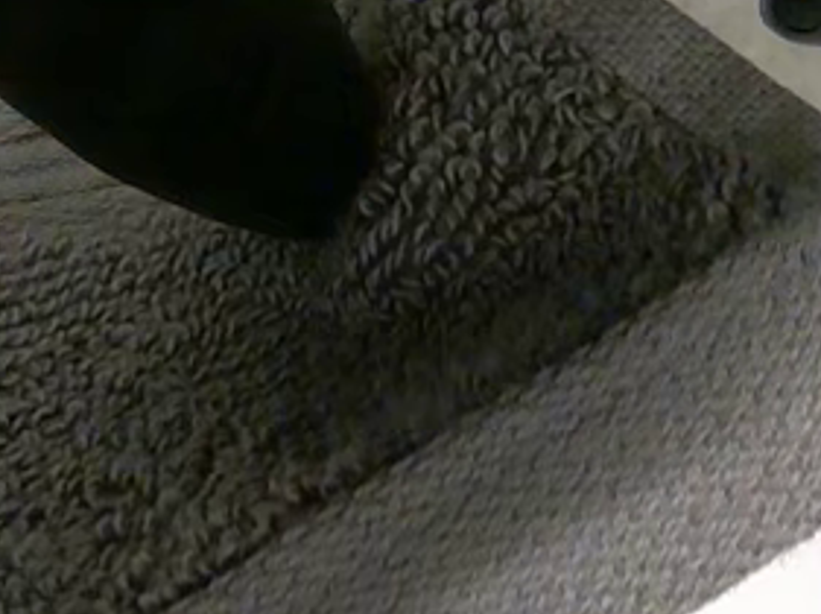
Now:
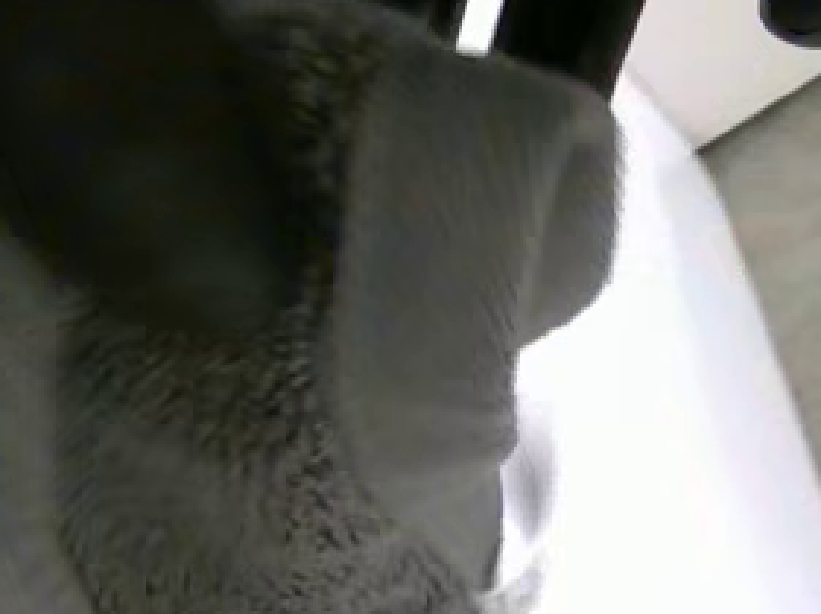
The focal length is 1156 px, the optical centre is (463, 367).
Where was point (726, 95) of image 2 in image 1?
out of view
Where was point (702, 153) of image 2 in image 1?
out of view
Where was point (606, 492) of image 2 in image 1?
out of view
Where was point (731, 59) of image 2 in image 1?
out of view
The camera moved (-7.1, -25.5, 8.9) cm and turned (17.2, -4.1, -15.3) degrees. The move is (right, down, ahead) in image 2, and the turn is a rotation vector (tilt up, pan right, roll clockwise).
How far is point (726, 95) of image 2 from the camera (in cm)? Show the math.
Match in image 1: out of view, so can't triangulate
Depth ~ 84.4 cm
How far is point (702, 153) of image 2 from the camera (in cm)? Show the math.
Match in image 1: out of view, so can't triangulate
Depth ~ 89.5 cm
